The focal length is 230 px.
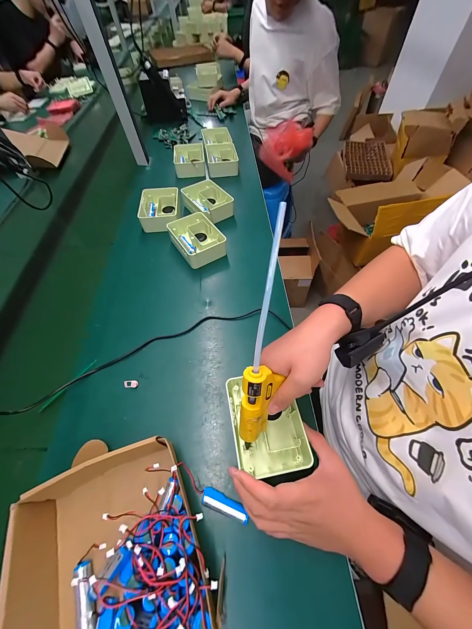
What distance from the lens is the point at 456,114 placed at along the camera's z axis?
1315 mm

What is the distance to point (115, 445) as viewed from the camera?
0.38 meters

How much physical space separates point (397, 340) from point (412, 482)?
16.9cm

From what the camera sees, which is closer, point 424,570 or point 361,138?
point 424,570

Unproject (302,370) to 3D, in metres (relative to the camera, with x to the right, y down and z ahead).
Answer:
(0.084, 0.072, 0.295)

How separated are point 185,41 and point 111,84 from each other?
169.6 cm

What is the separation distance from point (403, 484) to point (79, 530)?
43.0cm

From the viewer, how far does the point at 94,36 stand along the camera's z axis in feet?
1.98

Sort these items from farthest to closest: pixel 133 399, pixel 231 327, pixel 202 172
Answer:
pixel 202 172, pixel 231 327, pixel 133 399

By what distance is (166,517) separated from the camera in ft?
0.88

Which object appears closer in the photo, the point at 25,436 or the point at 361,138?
the point at 25,436

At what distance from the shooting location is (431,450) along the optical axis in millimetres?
256

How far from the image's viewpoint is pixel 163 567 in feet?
0.82

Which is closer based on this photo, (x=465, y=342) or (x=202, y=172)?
(x=465, y=342)

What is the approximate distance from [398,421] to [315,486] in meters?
0.14

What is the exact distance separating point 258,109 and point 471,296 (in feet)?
4.24

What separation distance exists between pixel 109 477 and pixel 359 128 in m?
2.98

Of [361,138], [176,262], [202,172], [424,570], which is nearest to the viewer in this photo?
[424,570]

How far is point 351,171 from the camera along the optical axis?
1.55 m

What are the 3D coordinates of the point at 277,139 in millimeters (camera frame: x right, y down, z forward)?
(179, -758, 1005)

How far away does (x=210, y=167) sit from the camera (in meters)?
0.79

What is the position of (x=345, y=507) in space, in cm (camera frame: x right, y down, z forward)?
(13.3, 23.5, 28.2)

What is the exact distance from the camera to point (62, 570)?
0.976 ft
